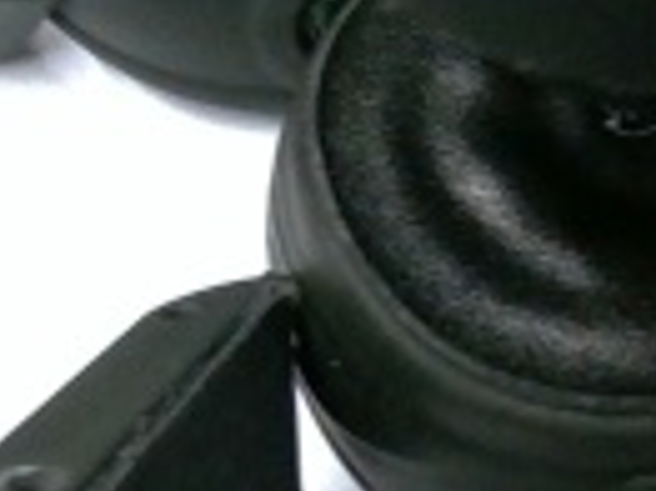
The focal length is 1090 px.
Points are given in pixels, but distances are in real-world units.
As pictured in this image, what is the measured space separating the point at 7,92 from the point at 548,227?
91 millimetres

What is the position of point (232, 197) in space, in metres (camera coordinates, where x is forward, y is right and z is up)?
(0.140, -0.010, 0.006)

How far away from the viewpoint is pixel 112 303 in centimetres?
13.4

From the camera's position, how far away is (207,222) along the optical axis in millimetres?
138

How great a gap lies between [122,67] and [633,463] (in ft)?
0.310

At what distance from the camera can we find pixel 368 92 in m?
0.101

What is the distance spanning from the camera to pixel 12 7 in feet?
0.470

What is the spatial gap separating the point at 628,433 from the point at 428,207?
0.085ft

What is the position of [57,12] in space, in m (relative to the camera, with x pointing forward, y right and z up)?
(0.149, -0.032, 0.029)

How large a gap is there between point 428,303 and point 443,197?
0.033ft

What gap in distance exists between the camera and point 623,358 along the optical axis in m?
0.081

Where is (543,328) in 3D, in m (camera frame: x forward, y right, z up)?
(0.084, 0.017, -0.006)

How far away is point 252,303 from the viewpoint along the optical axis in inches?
3.39

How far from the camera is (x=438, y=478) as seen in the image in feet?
0.299

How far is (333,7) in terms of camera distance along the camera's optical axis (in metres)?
0.128

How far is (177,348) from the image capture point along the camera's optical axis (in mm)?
80
